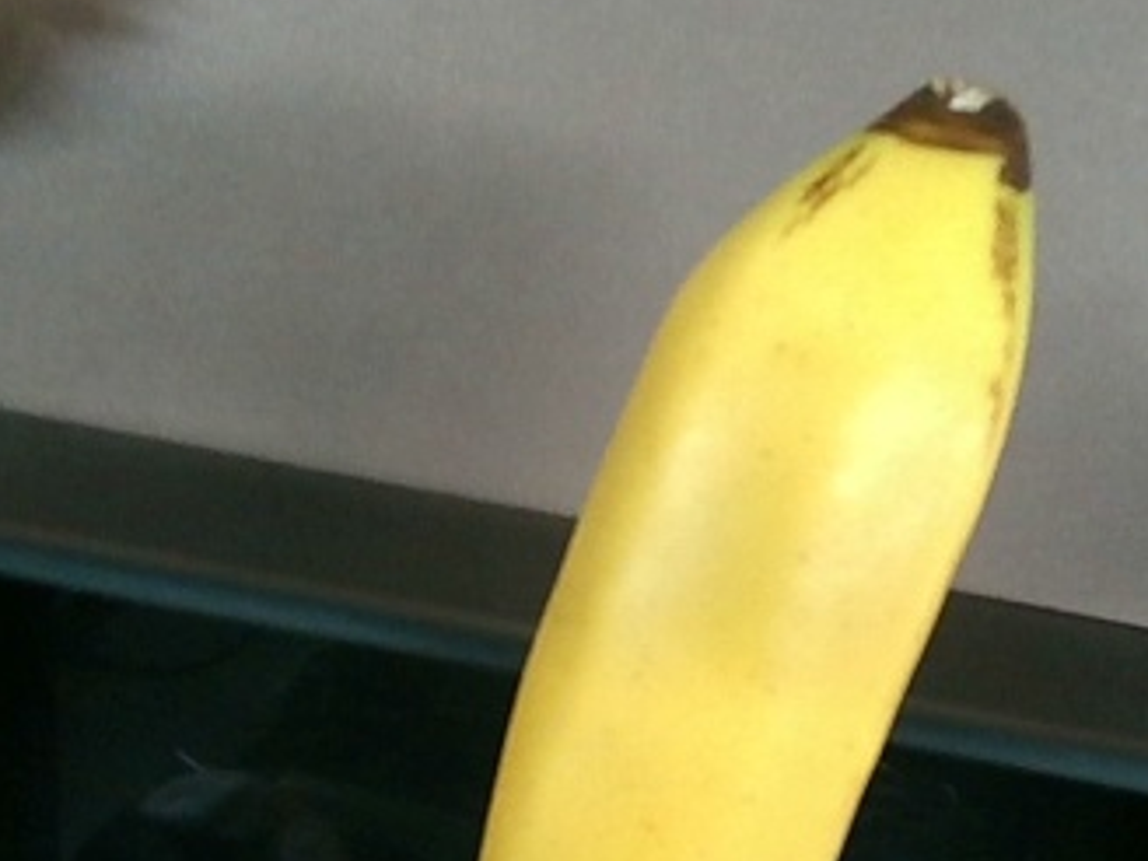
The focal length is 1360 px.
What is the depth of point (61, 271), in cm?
25.8
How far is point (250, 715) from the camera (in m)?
0.283
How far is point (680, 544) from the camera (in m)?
0.122
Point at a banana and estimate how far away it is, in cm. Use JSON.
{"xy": [792, 484], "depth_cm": 11.8}
